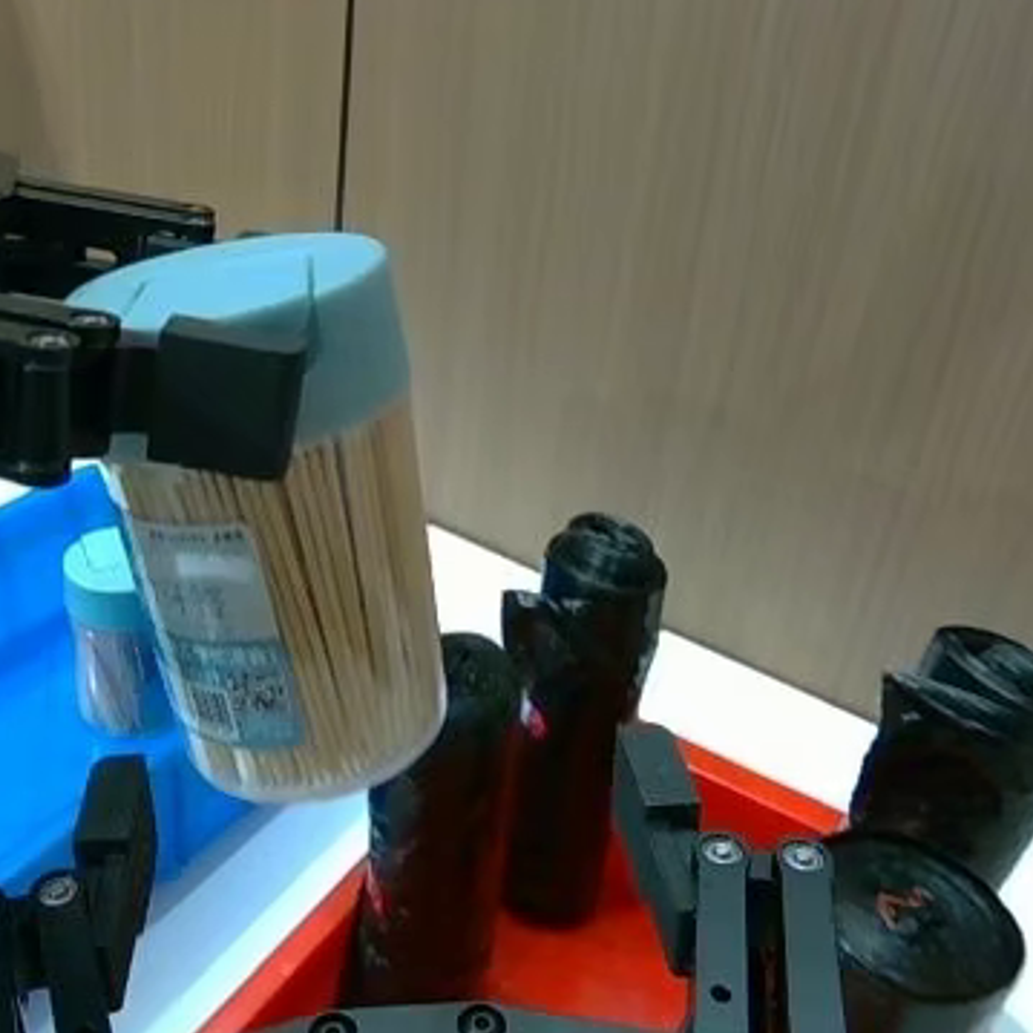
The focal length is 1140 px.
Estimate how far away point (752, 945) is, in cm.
12.8
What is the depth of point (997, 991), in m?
0.225
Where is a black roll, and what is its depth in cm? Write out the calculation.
Pixel: (441, 812)
Opposite edges: (373, 814), (504, 832)
Apparent size = √((504 - 373)² + (832 - 814)²) = 132 px
Physical size ≈ 3.6 cm
Depth = focal length · physical size / apparent size = 1140 · 3.6 / 132 = 31.1 cm
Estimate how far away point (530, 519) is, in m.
0.638
